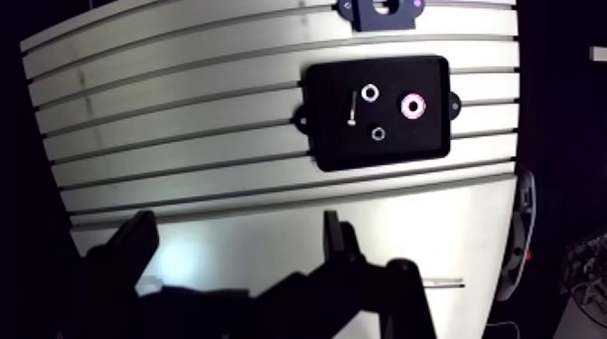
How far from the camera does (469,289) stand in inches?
23.52

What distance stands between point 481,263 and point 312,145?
39.6 cm

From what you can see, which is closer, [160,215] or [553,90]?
[160,215]

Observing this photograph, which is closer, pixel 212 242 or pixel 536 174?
pixel 212 242

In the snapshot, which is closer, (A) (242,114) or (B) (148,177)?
(A) (242,114)

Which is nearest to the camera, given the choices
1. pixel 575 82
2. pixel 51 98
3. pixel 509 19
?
pixel 509 19

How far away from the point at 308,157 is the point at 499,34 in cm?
34.9

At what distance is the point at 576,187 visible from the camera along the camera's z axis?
5.191 feet

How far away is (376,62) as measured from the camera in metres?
0.441

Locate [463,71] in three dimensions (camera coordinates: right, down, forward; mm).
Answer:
(242, -158, 453)

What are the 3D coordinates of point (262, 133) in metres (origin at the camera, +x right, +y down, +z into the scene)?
(-0.053, -0.063, 0.483)

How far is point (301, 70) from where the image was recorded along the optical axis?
45.0 cm

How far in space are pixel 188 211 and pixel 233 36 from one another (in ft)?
0.906

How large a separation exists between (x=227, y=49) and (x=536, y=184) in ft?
5.909

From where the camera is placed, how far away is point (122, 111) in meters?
0.463

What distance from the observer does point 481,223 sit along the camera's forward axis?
538 millimetres

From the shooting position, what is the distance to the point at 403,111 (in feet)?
1.505

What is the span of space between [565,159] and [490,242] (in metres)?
1.506

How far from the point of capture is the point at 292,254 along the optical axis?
55.1 centimetres

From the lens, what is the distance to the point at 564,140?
4.837 feet

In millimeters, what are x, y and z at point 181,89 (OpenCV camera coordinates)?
(-167, -125, 455)

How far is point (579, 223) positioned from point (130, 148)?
2.394 metres

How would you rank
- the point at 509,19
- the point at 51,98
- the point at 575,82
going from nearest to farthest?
the point at 509,19 < the point at 51,98 < the point at 575,82
